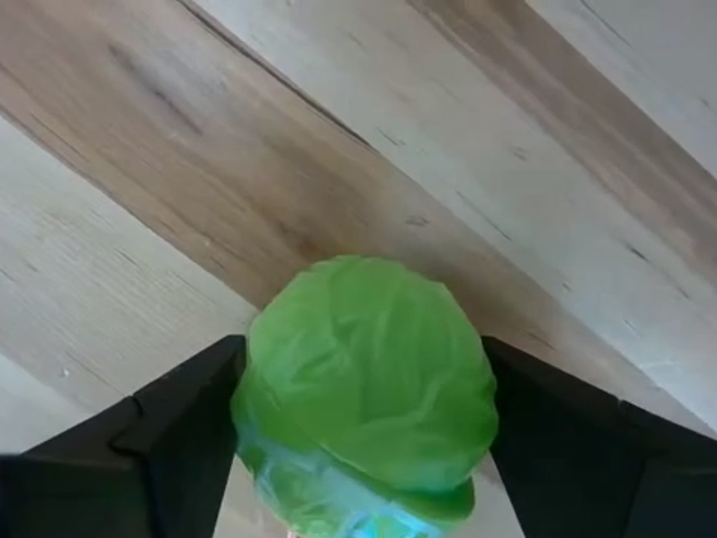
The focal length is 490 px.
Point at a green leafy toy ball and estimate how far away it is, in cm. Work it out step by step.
Location: (363, 396)
Opposite edges: (232, 399), (495, 399)
Size in the image = 495 − 232 = 263 px
True size ≈ 4.6 cm
Depth = focal length × true size / size in the image = 490 × 4.6 / 263 = 8.6 cm
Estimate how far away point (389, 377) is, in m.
0.08
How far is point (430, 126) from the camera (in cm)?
10.4
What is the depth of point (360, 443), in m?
0.08
